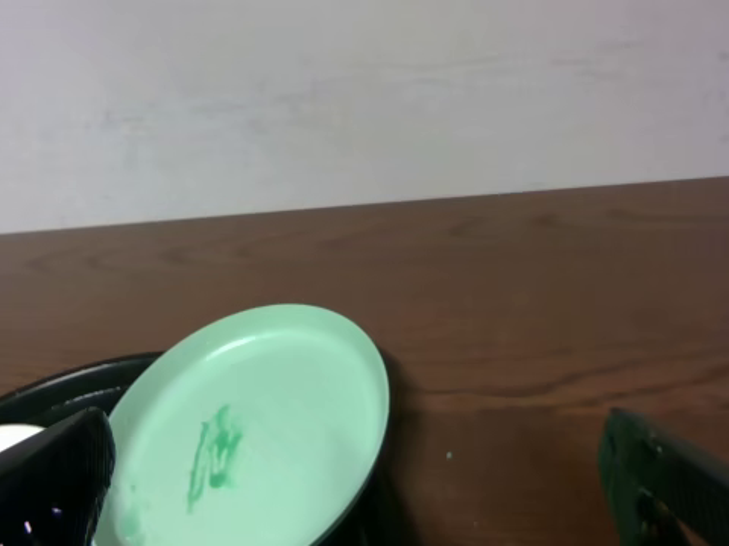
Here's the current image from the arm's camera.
1. the spot at (726,85) further from lens than the spot at (579,448)
yep
2. Estimate depth: the spot at (580,502). I need it in centimetres. A rough figure will do.
approx. 25 cm
3. What is the true 3D distance from the spot at (579,448) to the spot at (726,85)? I need it in centimetres. A rough figure will do.
approx. 43 cm
4. What depth would a depth sensor at the camera report for the spot at (489,419)? I need it in centimetres. A rough figure will do.
approx. 31 cm
5. Is the spot at (12,26) or the spot at (148,360) the nearer one?
the spot at (148,360)
6. Find the depth of the spot at (310,267). I need it in centimetres. A rough figure will do.
approx. 50 cm
